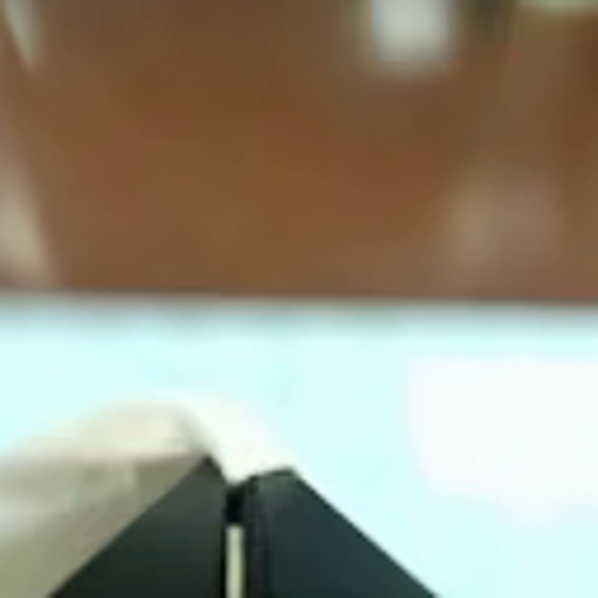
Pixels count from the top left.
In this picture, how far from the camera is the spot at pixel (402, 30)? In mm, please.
1273 mm, roughly.
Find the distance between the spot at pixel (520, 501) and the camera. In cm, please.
The spot at pixel (520, 501) sits about 82 cm away.
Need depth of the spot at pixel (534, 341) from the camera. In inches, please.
The camera is 37 in from the spot at pixel (534, 341).
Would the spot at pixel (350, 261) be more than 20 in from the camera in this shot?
yes
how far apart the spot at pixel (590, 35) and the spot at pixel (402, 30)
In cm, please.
About 22 cm.
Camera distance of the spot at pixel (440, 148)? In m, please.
About 1.12 m from the camera.
